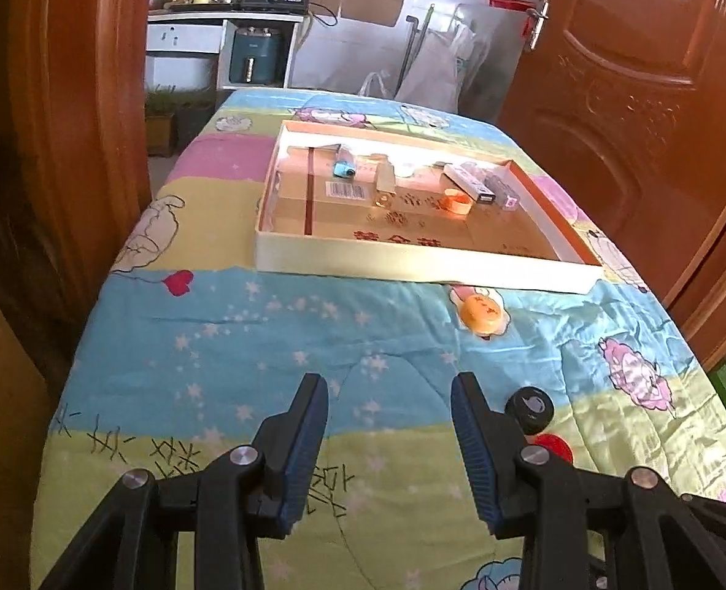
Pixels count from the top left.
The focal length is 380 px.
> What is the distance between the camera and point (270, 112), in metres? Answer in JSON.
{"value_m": 0.509}
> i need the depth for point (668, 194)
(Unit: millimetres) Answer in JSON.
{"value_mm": 523}
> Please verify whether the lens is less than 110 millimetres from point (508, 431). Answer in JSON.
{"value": true}
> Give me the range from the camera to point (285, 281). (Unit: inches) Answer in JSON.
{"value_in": 10.0}
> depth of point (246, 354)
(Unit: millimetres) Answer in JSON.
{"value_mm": 206}
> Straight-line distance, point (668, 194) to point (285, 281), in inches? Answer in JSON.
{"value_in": 27.9}
